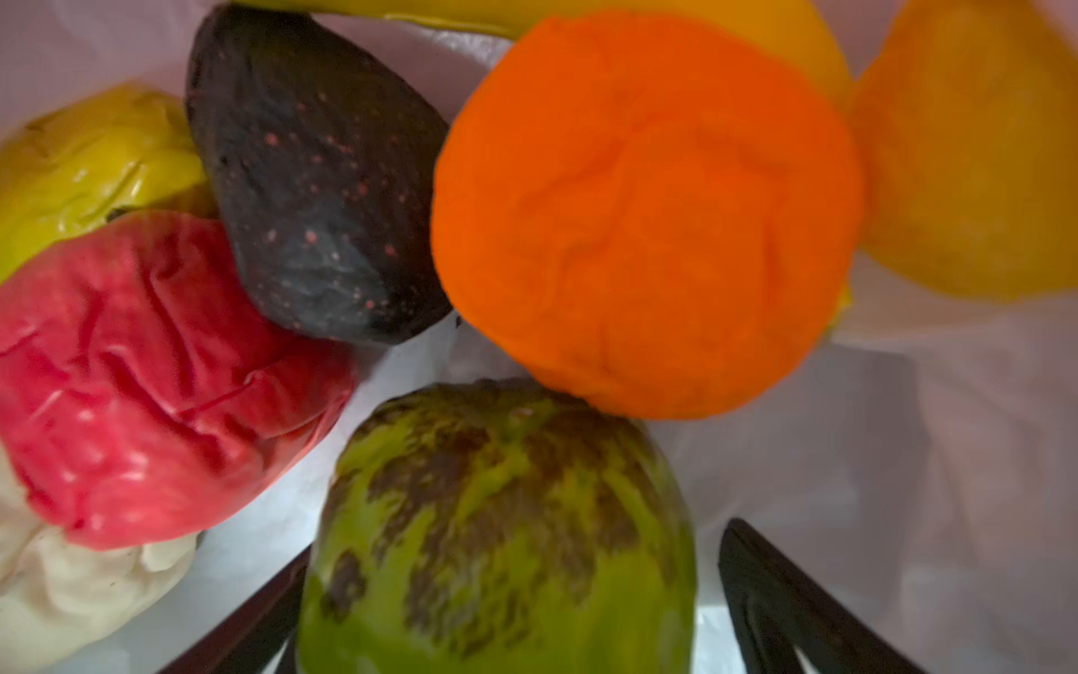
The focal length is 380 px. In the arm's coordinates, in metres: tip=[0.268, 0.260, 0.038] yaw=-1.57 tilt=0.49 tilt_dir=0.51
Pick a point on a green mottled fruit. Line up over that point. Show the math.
Green mottled fruit: pixel (502, 526)
Where the gripper would land: (549, 493)
Gap right in the picture ~ 0.005 m (measured in the arm's xy plane; from this camera angle, the point appears left of the landing spot)
Gap up in the picture ~ 0.024 m (measured in the arm's xy plane; from this camera angle, the point appears below the landing spot)
Picture right, in the arm's axes = (cos(yaw), sin(yaw)) = (cos(-1.57), sin(-1.57)) = (0.001, -1.000)
Picture up, in the arm's axes = (-sin(yaw), cos(yaw)) = (1.000, 0.001)
Move = gap right * picture right + gap up * picture up = 0.005 * (0.001, -1.000) + 0.024 * (1.000, 0.001) = (0.024, -0.005) m
Goal = tip + move = (0.268, 0.260) + (0.024, -0.005) = (0.292, 0.255) m
Distance to move = sqrt(0.024**2 + (-0.005)**2) = 0.025 m
Lined up before the move (within 0.02 m)? 0.025 >= 0.02, so no
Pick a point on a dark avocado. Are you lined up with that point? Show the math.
Dark avocado: pixel (315, 181)
Where the gripper would land: (549, 493)
Gap right in the picture ~ -0.035 m
Gap up in the picture ~ 0.078 m
Picture right, in the arm's axes = (cos(yaw), sin(yaw)) = (cos(-1.57), sin(-1.57)) = (0.001, -1.000)
Picture up, in the arm's axes = (-sin(yaw), cos(yaw)) = (1.000, 0.001)
Move = gap right * picture right + gap up * picture up = -0.035 * (0.001, -1.000) + 0.078 * (1.000, 0.001) = (0.078, 0.035) m
Goal = tip + move = (0.268, 0.260) + (0.078, 0.035) = (0.346, 0.295) m
Distance to move = sqrt(0.078**2 + 0.035**2) = 0.085 m
Lined up (within 0.02 m)? 0.085 >= 0.02, so no
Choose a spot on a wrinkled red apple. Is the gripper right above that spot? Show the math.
Wrinkled red apple: pixel (152, 379)
Where the gripper would land: (549, 493)
Gap right in the picture ~ -0.070 m
Gap up in the picture ~ 0.042 m
Picture right, in the arm's axes = (cos(yaw), sin(yaw)) = (cos(-1.57), sin(-1.57)) = (0.001, -1.000)
Picture up, in the arm's axes = (-sin(yaw), cos(yaw)) = (1.000, 0.001)
Move = gap right * picture right + gap up * picture up = -0.070 * (0.001, -1.000) + 0.042 * (1.000, 0.001) = (0.042, 0.070) m
Goal = tip + move = (0.268, 0.260) + (0.042, 0.070) = (0.310, 0.330) m
Distance to move = sqrt(0.042**2 + 0.070**2) = 0.082 m
Lined up (within 0.02 m)? 0.082 >= 0.02, so no
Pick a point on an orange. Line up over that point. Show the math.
Orange: pixel (648, 216)
Where the gripper would land: (549, 493)
Gap right in the picture ~ 0.026 m
Gap up in the picture ~ 0.068 m
Picture right, in the arm's axes = (cos(yaw), sin(yaw)) = (cos(-1.57), sin(-1.57)) = (0.001, -1.000)
Picture up, in the arm's axes = (-sin(yaw), cos(yaw)) = (1.000, 0.001)
Move = gap right * picture right + gap up * picture up = 0.026 * (0.001, -1.000) + 0.068 * (1.000, 0.001) = (0.068, -0.026) m
Goal = tip + move = (0.268, 0.260) + (0.068, -0.026) = (0.336, 0.234) m
Distance to move = sqrt(0.068**2 + (-0.026)**2) = 0.073 m
Lined up before the move (within 0.02 m)? 0.073 >= 0.02, so no
